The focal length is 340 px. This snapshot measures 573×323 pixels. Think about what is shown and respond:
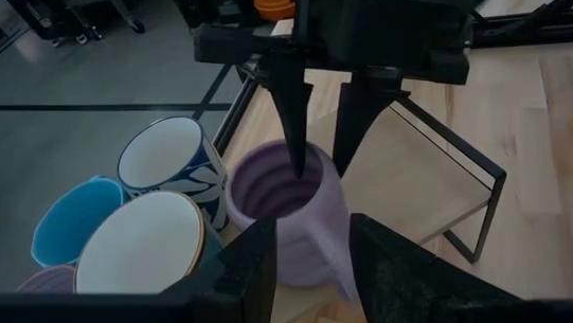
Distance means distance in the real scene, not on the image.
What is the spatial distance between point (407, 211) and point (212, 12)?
10.646 feet

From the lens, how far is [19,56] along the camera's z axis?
4.014 m

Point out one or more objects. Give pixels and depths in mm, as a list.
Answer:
- white mug (148, 245): 225 mm
- blue-patterned mug (169, 162): 292 mm
- light blue mug (68, 221): 314 mm

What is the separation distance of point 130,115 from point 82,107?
23.89 inches

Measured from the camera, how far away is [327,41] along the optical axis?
19.1 centimetres

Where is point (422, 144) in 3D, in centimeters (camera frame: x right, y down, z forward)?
(14.3, -1.8, 36.1)

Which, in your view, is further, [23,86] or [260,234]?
[23,86]

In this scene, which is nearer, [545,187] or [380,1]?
[380,1]

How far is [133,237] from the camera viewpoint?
9.17 inches

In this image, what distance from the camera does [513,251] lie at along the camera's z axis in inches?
16.04

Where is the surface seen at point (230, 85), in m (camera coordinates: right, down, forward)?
(-0.403, -0.546, 2.480)

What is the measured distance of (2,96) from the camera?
3.370 m

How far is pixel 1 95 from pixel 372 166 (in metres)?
4.265

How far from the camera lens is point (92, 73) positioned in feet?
10.474

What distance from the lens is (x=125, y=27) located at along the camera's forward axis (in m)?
3.727

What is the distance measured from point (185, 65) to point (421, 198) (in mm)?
2809

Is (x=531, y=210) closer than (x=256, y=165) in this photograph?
No

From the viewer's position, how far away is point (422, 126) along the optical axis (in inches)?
14.41
